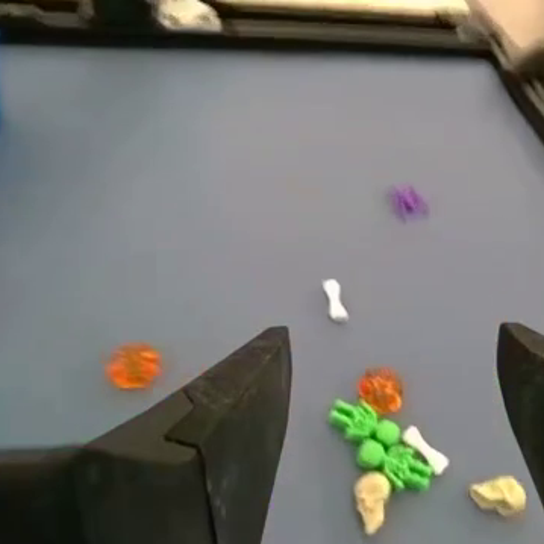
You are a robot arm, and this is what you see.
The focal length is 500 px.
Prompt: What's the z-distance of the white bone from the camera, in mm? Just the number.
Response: 292

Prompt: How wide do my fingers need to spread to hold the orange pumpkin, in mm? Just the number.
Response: 27

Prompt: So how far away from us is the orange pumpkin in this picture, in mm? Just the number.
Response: 246

